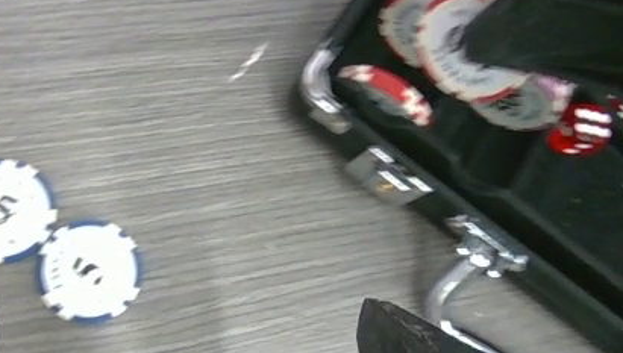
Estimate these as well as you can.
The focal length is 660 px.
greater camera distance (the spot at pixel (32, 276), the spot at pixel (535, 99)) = spot at pixel (535, 99)
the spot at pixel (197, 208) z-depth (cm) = 26.2
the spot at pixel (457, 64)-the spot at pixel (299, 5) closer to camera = spot at pixel (457, 64)
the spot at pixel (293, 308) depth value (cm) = 26.7
